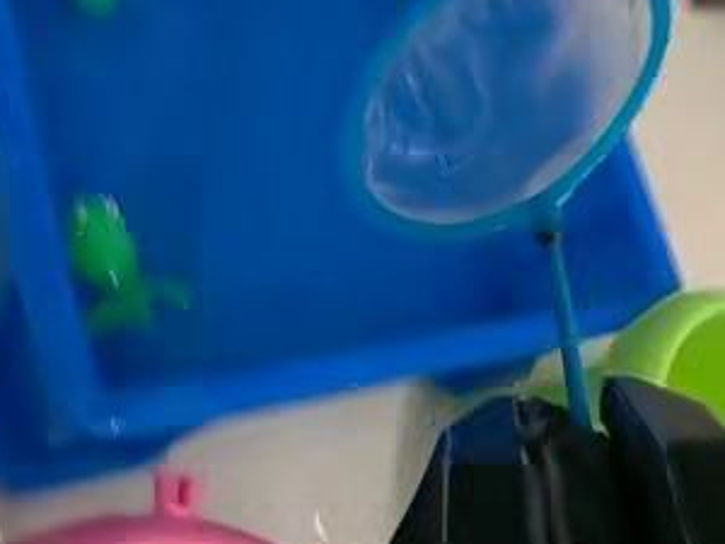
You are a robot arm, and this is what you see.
<question>Estimate depth: the point at [573, 88].
A) 113 mm
B) 191 mm</question>
<answer>B</answer>
<question>Depth reading at the point at [385, 112]?
A) 110 mm
B) 205 mm</question>
<answer>B</answer>
<question>What's the depth of the point at [438, 114] in this frame?
A) 92 mm
B) 200 mm
C) 42 mm</question>
<answer>B</answer>
<question>I want the depth gap: how far behind the point at [474, 25] is the point at [54, 499]?
A) 55 mm
B) 84 mm</question>
<answer>A</answer>
<question>Would you say the point at [486, 146] sits under 90 mm away from the camera?
A) Yes
B) No</question>
<answer>B</answer>
